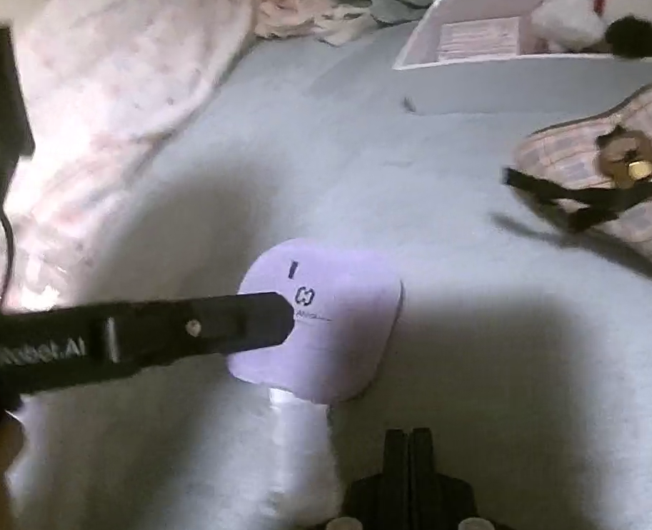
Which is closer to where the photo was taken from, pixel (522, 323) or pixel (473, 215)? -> Pixel (522, 323)
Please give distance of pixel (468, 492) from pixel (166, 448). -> 15.2 centimetres
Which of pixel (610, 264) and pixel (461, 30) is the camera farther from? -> Pixel (461, 30)
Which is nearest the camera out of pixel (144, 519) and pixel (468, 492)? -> Pixel (468, 492)
